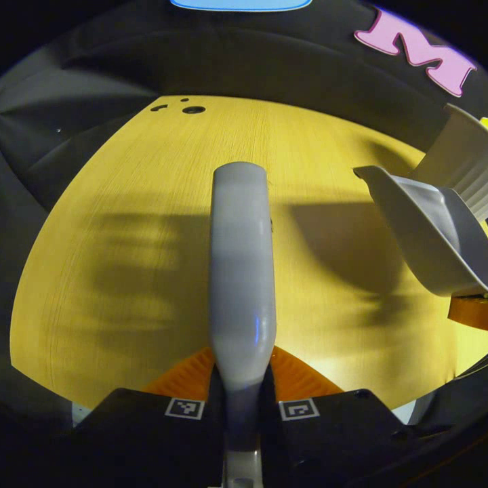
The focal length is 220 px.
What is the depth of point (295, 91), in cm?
40.4
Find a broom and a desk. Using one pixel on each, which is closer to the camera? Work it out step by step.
Broom: pixel (242, 271), depth ~ 11.2 cm
Desk: pixel (116, 271), depth ~ 20.7 cm
Comparison: 11.2 < 20.7
Closer: broom
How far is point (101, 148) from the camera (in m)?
0.304
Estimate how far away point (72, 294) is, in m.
0.185
